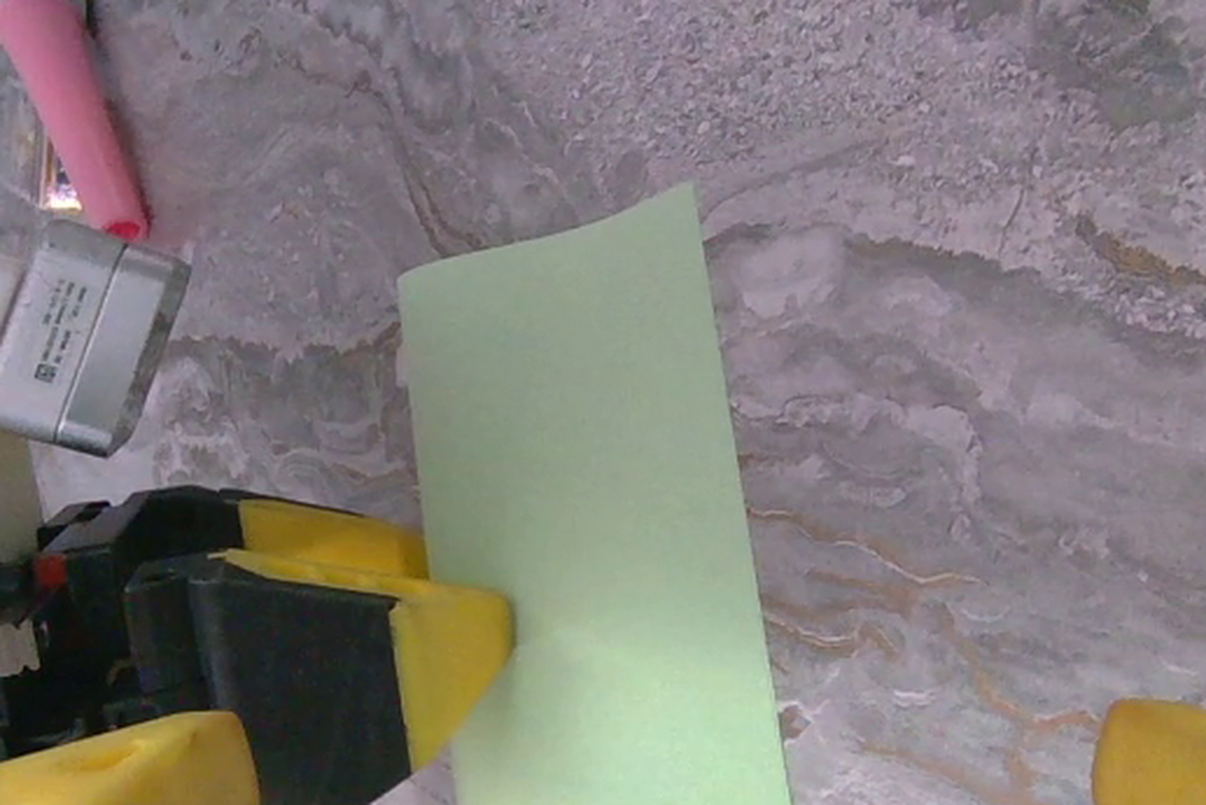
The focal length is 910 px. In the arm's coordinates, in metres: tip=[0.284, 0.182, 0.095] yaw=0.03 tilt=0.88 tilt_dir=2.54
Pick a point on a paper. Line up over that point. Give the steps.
Paper: at (605, 617)
Spot straight below the gripper: (1008, 625)
Error right in the picture: about -0.096 m
Error up in the picture: about -0.009 m
Picture right, in the arm's axes = (cos(yaw), sin(yaw)) = (cos(0.03), sin(0.03)) = (1.000, 0.030)
Picture up, in the arm's axes = (-sin(yaw), cos(yaw)) = (-0.030, 1.000)
Move = error right * picture right + error up * picture up = -0.096 * (1.000, 0.030) + (-0.009) * (-0.030, 1.000) = (-0.096, -0.012) m
Target = tip + move = (0.284, 0.182) + (-0.096, -0.012) = (0.188, 0.170) m
Length of the move = sqrt((-0.096)^2 + (-0.012)^2) = 0.097 m
Lined up to begin with (within 0.02 m)? 0.097 >= 0.02, so no
